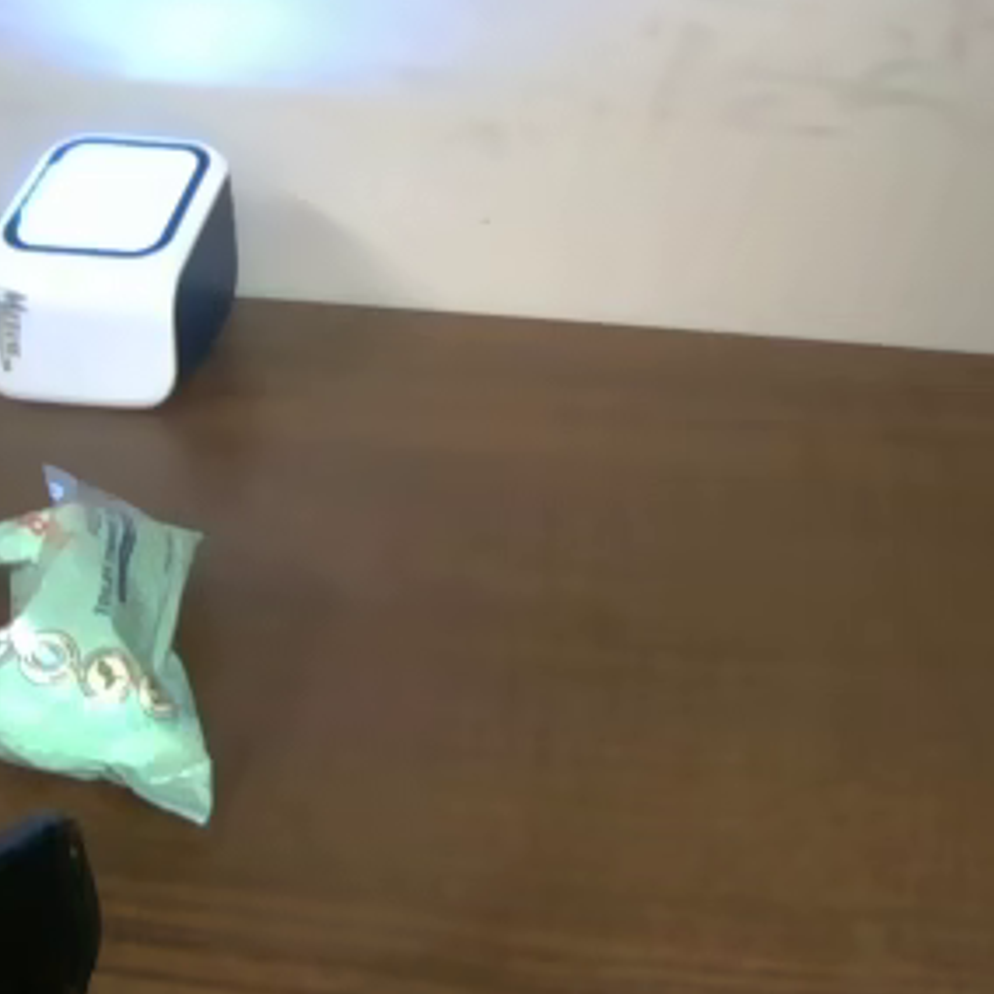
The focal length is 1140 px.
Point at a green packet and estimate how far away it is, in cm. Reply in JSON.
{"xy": [71, 691], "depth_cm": 29.8}
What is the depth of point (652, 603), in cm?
40.8
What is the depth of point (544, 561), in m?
0.428
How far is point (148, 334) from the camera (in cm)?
49.0
